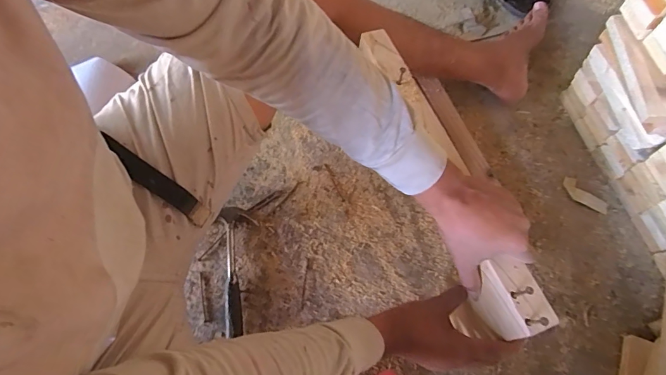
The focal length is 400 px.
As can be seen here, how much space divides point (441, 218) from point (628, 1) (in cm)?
50.7

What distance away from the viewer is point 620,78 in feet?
2.06

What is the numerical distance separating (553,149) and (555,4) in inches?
16.00

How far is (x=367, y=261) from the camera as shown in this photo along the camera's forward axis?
27.11 inches

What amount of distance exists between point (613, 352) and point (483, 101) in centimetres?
49.8

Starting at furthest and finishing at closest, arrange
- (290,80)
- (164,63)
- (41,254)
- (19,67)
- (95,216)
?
1. (164,63)
2. (290,80)
3. (95,216)
4. (41,254)
5. (19,67)

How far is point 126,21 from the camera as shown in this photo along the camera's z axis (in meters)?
0.27

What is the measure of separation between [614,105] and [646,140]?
0.08 m

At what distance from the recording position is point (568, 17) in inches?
35.99

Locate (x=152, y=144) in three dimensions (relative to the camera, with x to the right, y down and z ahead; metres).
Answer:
(-0.208, -0.050, 0.459)

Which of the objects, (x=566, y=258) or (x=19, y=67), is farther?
(x=566, y=258)

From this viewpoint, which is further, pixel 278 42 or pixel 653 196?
pixel 653 196

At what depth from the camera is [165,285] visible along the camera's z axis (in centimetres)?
43.7

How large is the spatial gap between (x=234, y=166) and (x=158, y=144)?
102mm

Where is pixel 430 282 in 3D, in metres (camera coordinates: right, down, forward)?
(0.163, 0.159, 0.670)

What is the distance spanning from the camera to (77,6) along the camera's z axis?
254 millimetres

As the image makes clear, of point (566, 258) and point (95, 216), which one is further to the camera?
point (566, 258)

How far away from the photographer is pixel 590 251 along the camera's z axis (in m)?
0.68

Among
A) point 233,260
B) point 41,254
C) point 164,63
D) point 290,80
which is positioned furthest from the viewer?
point 233,260

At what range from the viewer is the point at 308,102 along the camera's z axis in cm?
35.2

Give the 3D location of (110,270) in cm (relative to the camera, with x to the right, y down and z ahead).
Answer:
(-16.1, 6.0, 28.8)

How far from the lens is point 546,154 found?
76.9cm

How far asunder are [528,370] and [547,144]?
0.42 meters
